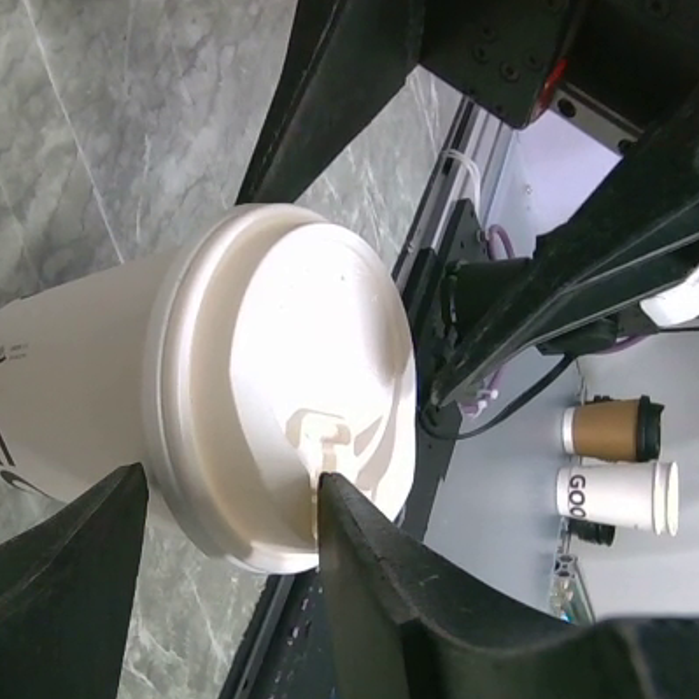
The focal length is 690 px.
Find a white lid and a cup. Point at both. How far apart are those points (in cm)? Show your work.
White lid: pixel (281, 368), depth ≈ 14.9 cm
Cup: pixel (607, 494), depth ≈ 82.1 cm
Difference across the image ≈ 43.3 cm
Depth difference = 82.1 - 14.9 = 67.2 cm
Straight-line distance = sqrt(difference across the image^2 + depth difference^2) = sqrt(43.3^2 + 67.2^2) = 79.9 cm
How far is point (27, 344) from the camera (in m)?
0.185
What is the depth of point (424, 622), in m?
0.069
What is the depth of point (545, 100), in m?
0.187
